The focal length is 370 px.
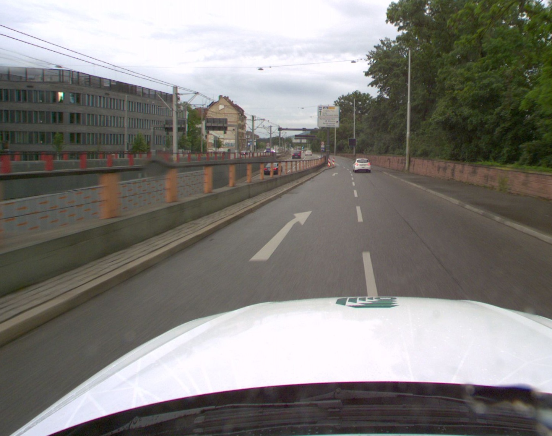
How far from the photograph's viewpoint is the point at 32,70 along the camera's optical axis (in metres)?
77.5

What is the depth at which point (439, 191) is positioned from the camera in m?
14.3

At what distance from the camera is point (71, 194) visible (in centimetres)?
1956

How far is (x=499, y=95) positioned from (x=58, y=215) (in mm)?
21244

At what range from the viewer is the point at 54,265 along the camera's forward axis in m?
5.23

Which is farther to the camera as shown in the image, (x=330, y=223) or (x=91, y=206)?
(x=91, y=206)

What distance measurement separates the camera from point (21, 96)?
8864cm

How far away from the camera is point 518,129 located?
1503cm

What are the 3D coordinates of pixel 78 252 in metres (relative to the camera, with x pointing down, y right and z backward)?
(0.38, -2.40, -5.58)

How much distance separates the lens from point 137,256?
238 inches

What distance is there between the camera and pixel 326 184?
21.0m

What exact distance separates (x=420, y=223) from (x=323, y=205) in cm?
417

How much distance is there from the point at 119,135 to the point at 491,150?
82.8 meters

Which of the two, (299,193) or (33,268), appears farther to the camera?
(299,193)

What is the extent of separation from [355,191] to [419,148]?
68.4 feet

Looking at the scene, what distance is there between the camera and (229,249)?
6762 mm

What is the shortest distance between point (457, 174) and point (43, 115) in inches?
3026

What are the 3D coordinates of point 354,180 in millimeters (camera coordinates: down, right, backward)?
(-2382, 5383, -24370)

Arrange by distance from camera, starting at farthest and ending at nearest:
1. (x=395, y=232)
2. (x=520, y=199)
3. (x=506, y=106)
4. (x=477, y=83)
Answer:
(x=477, y=83)
(x=506, y=106)
(x=520, y=199)
(x=395, y=232)

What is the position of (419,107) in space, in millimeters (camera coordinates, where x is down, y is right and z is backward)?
(-13144, 17547, -41755)

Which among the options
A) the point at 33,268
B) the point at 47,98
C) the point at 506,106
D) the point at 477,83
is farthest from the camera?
the point at 47,98

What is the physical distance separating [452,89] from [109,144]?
77811mm

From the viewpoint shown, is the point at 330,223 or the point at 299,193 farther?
the point at 299,193
